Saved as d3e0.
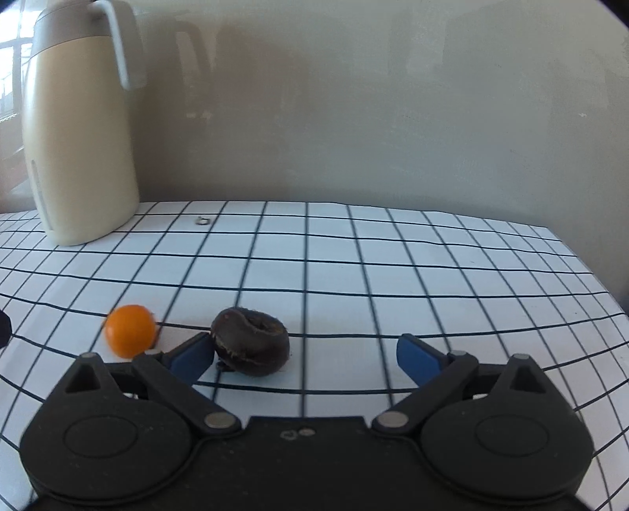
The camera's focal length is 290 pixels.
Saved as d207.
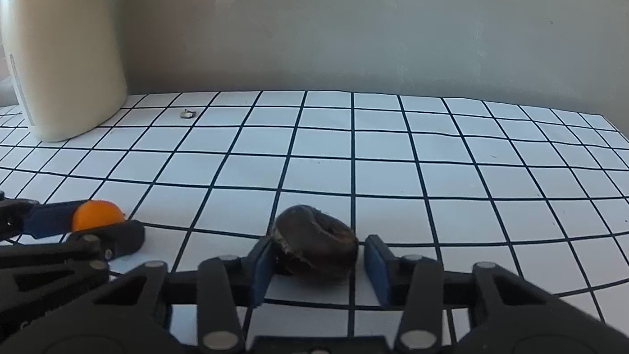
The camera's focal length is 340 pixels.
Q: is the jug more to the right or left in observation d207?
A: left
